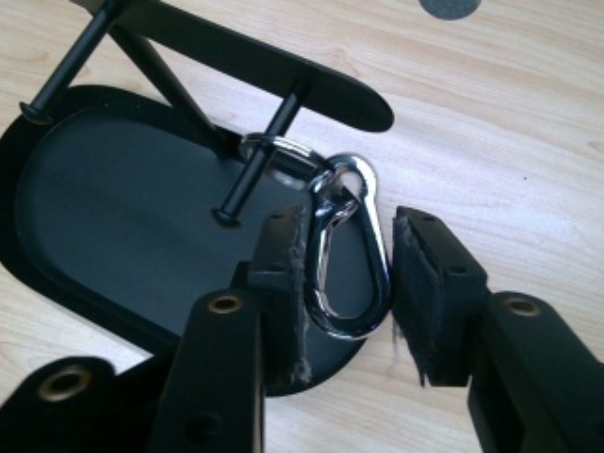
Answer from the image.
Point column 78, row 350 is at a depth of 30.0 centimetres.
Point column 116, row 182 and point column 287, row 31 are 17.9 centimetres apart.
Comparing how far point column 116, row 182 and point column 335, row 378 are from the camera, the farther is point column 116, row 182.
Going straight from point column 335, row 378 to point column 521, row 195 covers 18.0 centimetres.
The range from the camera to point column 389, row 157 is 29.6 centimetres.
Point column 191, row 168 is at a depth of 31.1 centimetres.
From the lens, point column 521, row 195 is about 28.0 centimetres away.
